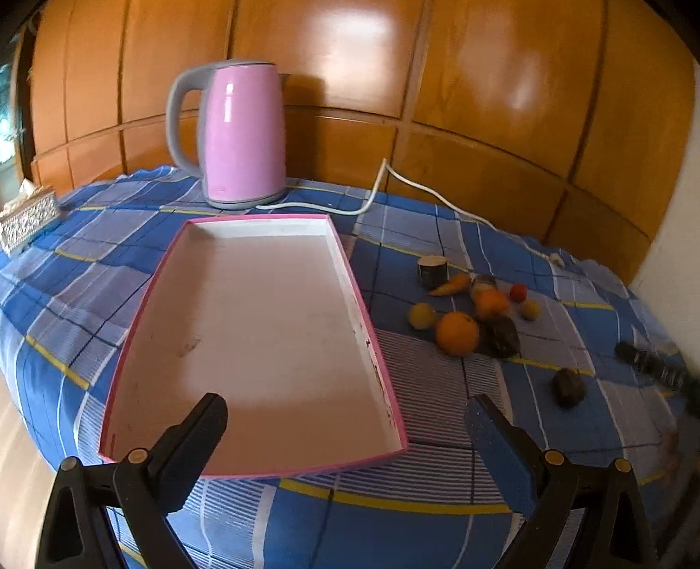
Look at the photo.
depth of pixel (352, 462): 128 mm
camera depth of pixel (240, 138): 358 mm
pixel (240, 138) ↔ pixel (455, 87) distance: 393 mm
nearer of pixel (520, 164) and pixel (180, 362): Pixel (180, 362)
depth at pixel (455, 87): 417 mm
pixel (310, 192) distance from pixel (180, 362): 387 mm
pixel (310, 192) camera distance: 496 mm
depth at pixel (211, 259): 300 mm
